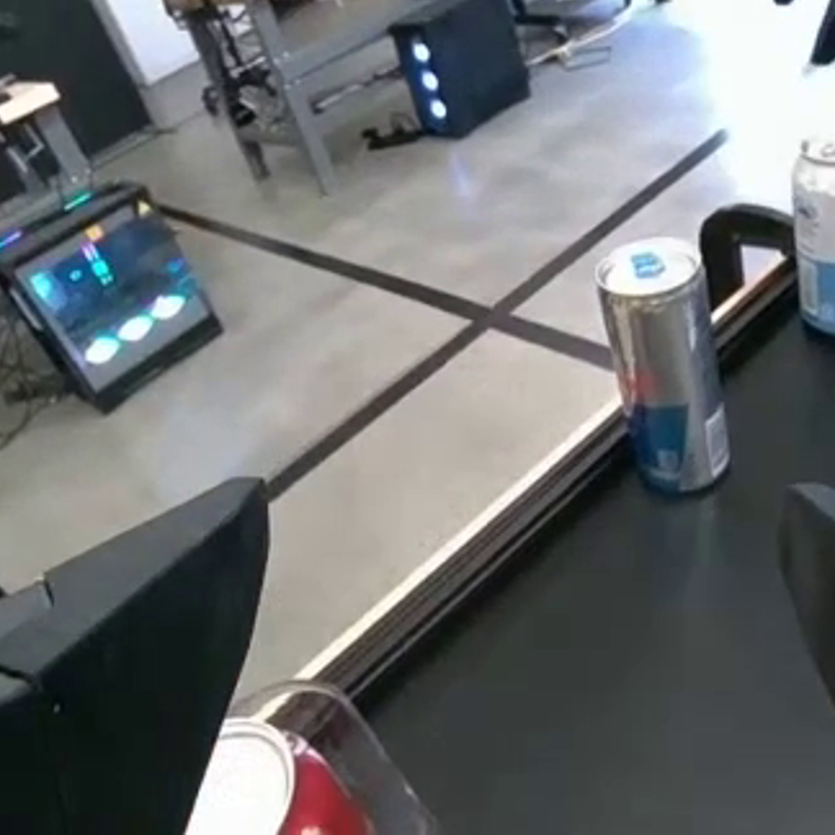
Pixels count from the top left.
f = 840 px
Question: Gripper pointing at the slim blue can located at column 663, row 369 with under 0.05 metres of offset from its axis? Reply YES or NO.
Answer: NO

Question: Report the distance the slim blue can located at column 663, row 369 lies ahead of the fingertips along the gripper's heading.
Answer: 29.9 centimetres

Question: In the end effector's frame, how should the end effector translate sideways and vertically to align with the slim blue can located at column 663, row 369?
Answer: right 9.3 centimetres / down 8.3 centimetres

